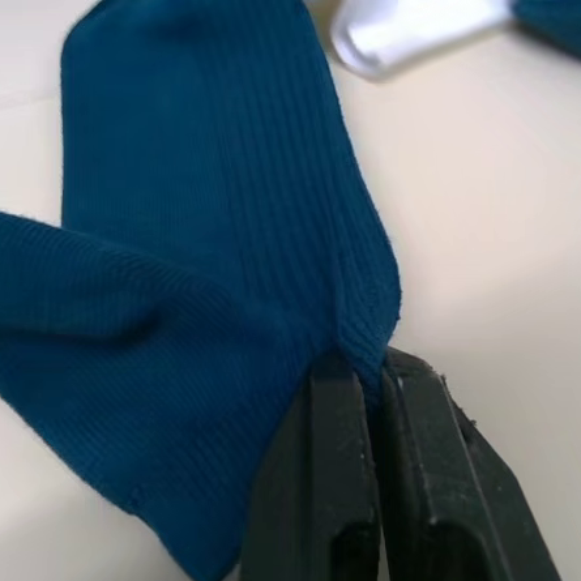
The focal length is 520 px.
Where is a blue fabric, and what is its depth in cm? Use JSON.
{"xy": [153, 329], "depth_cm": 9.8}
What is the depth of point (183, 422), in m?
0.092
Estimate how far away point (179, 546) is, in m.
0.085
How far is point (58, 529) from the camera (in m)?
0.087
